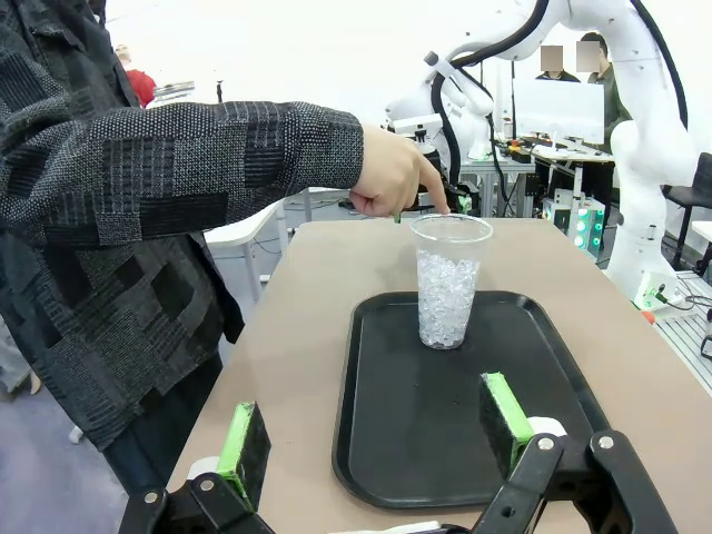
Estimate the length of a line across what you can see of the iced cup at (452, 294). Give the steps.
Physical size: about 15.6 cm
Edges: (452, 215), (452, 347)
Size in the image = 347 - 215 = 132 px
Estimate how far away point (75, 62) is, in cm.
29.3
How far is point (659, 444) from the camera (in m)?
0.297
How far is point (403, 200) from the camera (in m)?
0.381
